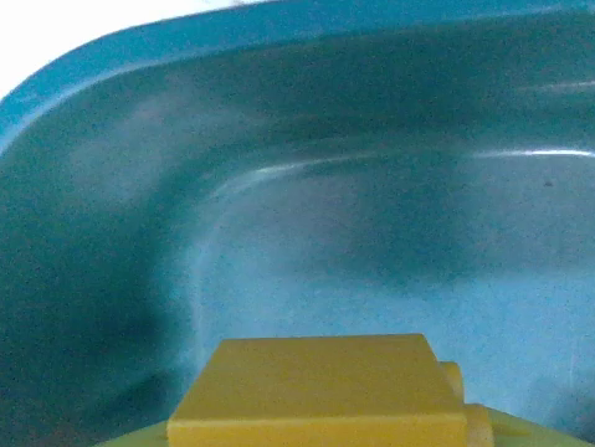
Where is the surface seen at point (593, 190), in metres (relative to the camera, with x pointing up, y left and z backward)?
(0.008, -0.069, -0.109)

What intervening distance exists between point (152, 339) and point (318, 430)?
0.079 m

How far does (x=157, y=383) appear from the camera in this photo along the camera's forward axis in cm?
12.9

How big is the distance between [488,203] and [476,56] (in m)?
0.052

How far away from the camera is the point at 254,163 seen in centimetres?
12.2

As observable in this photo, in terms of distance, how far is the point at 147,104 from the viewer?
0.081m

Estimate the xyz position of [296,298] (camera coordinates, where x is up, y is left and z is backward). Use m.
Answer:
(-0.020, 0.000, -0.128)

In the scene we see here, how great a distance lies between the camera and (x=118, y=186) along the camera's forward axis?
100 millimetres

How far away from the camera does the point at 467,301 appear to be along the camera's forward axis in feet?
0.390

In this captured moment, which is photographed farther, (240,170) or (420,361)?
(240,170)

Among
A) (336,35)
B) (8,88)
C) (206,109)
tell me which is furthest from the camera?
(8,88)

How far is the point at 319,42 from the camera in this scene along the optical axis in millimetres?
66

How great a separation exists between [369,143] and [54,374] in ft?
0.279

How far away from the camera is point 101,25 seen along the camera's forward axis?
13.8 centimetres

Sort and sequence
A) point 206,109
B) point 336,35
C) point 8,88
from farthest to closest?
point 8,88
point 206,109
point 336,35

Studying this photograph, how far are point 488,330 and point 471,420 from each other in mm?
58

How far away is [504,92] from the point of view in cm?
8.9

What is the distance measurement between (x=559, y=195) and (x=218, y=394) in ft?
0.297

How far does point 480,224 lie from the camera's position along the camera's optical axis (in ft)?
0.381

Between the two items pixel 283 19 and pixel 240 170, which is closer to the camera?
pixel 283 19

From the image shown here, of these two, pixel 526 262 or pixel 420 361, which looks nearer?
pixel 420 361

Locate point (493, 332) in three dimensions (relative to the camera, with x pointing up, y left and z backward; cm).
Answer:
(-2.7, -5.0, -11.8)

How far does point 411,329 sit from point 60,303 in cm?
8.1
